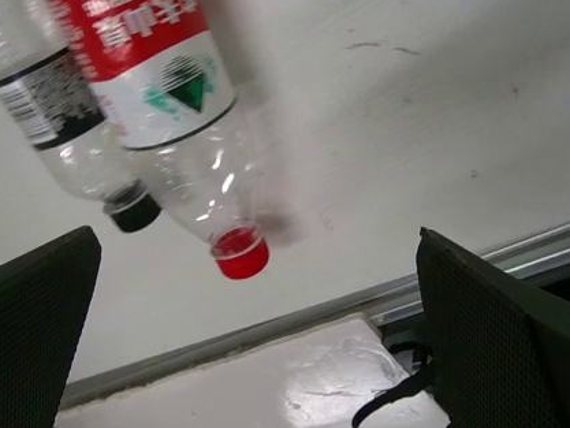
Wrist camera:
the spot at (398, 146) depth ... 287 millimetres
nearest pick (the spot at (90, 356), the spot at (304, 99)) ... the spot at (304, 99)
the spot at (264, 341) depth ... 422 millimetres
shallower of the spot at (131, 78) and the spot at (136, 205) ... the spot at (131, 78)
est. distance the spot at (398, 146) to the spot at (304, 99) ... 57 millimetres
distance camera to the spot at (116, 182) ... 292 millimetres
